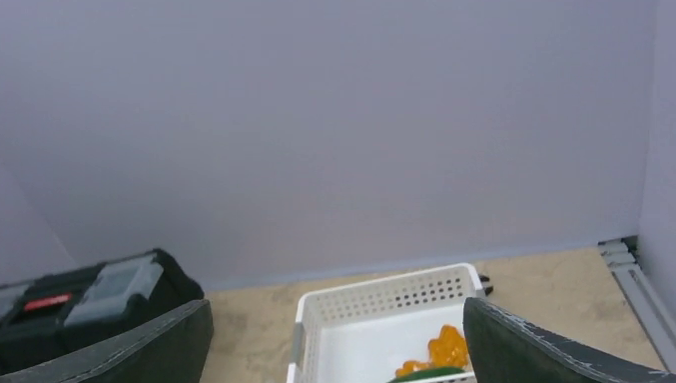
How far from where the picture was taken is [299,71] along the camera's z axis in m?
0.710

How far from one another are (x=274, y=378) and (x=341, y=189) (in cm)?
34.9

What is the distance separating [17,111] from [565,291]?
41.30 inches

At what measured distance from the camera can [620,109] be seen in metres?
0.662

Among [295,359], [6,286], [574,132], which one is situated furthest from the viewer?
[6,286]

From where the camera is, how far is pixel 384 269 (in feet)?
2.908

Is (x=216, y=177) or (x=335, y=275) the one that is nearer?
(x=216, y=177)

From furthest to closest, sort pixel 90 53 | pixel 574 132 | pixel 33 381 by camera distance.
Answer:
pixel 90 53, pixel 574 132, pixel 33 381

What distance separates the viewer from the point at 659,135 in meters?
0.637

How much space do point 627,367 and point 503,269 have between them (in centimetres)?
75.5

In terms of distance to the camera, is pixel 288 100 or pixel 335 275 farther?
pixel 335 275

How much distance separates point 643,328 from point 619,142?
0.941 feet

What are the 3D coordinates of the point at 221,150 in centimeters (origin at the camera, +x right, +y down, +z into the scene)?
(-21.8, -7.6, 81.0)

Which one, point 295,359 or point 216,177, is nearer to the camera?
point 295,359

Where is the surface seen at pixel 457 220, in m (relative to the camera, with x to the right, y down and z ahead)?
(0.224, 0.054, 0.809)

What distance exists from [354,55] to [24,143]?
69.6cm

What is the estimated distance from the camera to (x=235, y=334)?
2.725 ft

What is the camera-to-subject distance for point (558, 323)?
25.75 inches

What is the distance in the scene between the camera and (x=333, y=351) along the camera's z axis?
0.723 m

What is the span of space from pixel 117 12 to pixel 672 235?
0.929m

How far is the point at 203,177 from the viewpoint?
0.848 m

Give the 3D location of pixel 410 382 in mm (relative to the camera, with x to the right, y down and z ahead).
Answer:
(94, 247, 555)

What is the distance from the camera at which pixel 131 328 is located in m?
0.634
